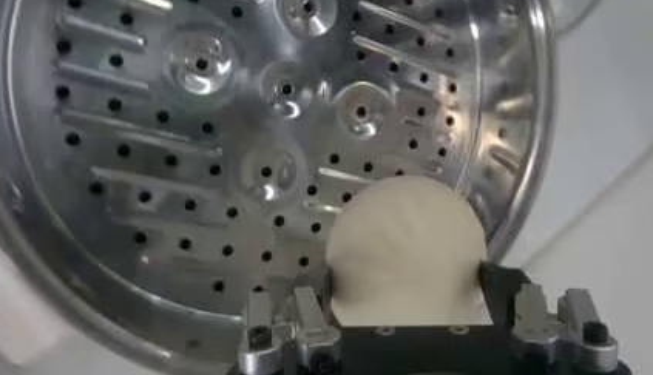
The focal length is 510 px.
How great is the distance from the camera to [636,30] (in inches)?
23.17

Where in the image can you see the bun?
(403,250)

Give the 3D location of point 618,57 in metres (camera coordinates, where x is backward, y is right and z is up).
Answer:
(-0.584, 0.361, 0.160)

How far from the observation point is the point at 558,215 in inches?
23.09

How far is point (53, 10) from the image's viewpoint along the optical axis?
26.4cm

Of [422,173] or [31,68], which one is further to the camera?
[422,173]

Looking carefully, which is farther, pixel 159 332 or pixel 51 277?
pixel 159 332

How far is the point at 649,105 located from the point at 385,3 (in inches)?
18.85

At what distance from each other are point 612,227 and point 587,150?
0.10 m

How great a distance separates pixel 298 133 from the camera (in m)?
0.32

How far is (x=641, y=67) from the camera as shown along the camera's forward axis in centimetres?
59.9

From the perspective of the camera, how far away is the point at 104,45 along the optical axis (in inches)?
10.83

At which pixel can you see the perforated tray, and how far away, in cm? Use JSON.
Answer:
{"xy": [252, 101], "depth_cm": 30.6}

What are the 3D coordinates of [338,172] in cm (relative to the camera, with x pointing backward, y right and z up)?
(-32.8, 0.9, 1.0)

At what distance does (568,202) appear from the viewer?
58.9 centimetres

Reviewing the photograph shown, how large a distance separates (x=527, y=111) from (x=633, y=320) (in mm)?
280

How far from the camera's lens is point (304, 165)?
0.32 meters

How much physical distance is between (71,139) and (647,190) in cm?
60.4

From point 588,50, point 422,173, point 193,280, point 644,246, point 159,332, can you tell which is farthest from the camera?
point 588,50
